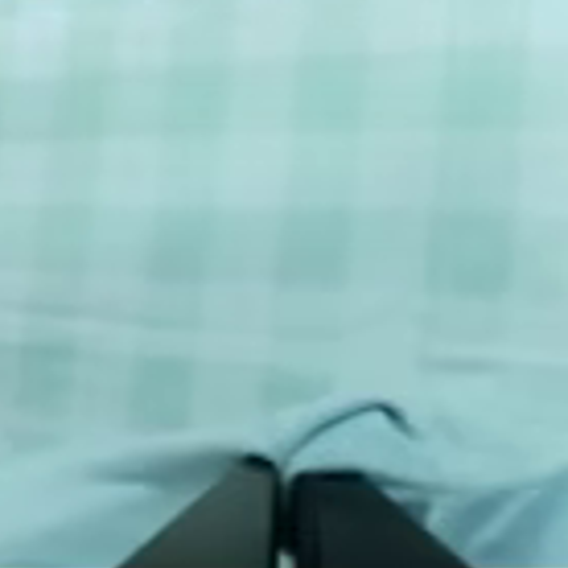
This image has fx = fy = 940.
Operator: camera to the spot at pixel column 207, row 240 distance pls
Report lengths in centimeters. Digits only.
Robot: 52.0
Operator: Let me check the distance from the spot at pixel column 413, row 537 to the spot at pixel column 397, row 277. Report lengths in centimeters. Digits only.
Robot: 32.9
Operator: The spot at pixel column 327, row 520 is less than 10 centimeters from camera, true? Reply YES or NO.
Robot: NO.
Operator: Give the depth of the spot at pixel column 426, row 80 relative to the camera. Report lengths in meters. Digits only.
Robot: 0.480
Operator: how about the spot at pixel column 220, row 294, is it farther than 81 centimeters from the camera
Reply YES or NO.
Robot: NO.
